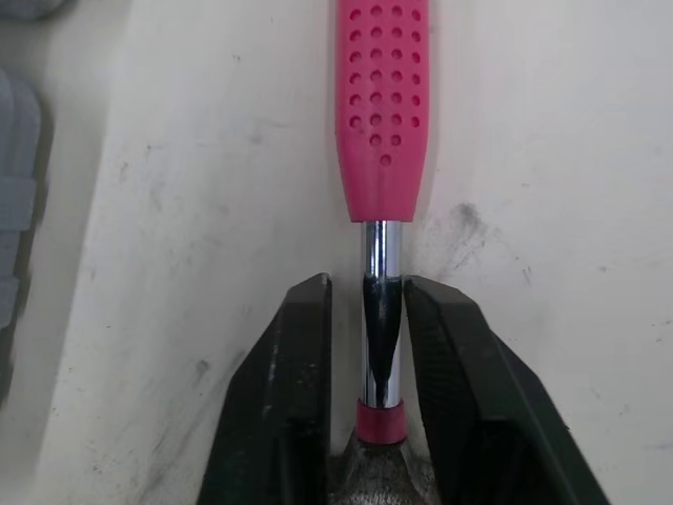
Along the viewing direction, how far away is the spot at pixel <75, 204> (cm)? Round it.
11
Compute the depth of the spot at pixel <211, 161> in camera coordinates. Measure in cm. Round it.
11
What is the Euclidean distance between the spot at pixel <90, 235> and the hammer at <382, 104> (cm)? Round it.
8
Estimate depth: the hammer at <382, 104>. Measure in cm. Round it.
9
